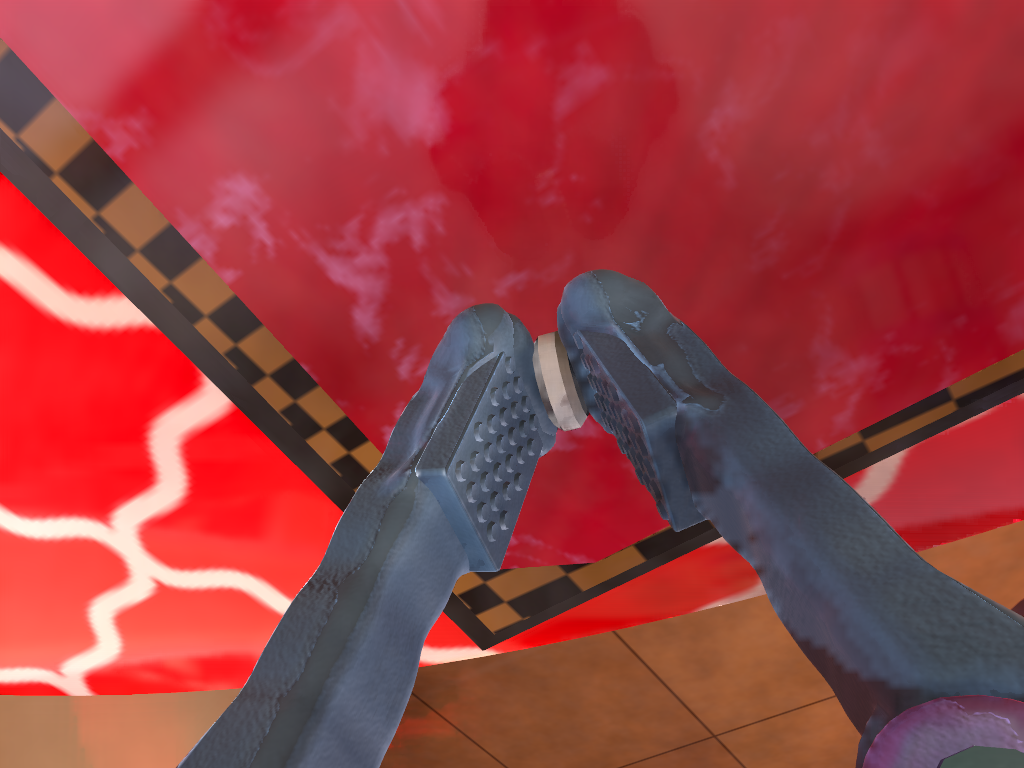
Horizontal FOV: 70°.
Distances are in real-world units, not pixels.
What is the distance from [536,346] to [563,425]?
14 mm

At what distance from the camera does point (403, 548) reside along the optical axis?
97 mm

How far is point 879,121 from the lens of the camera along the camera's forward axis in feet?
0.488

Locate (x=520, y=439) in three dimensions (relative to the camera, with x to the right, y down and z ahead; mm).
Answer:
(1, 9, 123)

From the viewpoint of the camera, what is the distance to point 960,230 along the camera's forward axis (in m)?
0.161

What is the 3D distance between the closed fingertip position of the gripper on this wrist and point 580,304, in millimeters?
20

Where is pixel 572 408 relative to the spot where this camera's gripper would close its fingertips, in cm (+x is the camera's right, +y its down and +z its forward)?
(0.2, 1.0, -1.2)

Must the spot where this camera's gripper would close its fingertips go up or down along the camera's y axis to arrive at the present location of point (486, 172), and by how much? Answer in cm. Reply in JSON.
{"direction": "up", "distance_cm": 4.0}

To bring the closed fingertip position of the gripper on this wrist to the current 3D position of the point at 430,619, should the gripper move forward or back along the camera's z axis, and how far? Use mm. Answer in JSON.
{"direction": "back", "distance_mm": 34}

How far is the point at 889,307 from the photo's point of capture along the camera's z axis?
0.172m

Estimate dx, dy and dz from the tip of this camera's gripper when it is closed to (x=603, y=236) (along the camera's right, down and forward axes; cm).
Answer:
(1.2, -2.7, 2.9)

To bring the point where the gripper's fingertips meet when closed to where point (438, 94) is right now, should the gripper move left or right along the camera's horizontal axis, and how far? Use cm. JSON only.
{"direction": "left", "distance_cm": 2.3}

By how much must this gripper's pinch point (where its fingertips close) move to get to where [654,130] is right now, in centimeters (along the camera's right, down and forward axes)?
(2.1, -4.7, 1.6)

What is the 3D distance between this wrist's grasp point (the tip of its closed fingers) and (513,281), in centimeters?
4.1

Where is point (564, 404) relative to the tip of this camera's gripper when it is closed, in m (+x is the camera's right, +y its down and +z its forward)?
(0.000, 0.009, -0.012)

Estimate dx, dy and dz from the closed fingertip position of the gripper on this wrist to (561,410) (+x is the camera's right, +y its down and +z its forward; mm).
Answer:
(0, 10, -11)

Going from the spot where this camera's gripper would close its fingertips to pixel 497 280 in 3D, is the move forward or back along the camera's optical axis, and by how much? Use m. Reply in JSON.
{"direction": "forward", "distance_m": 0.036}

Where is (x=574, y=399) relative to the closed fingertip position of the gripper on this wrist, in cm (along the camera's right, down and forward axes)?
(0.2, 0.8, -1.2)
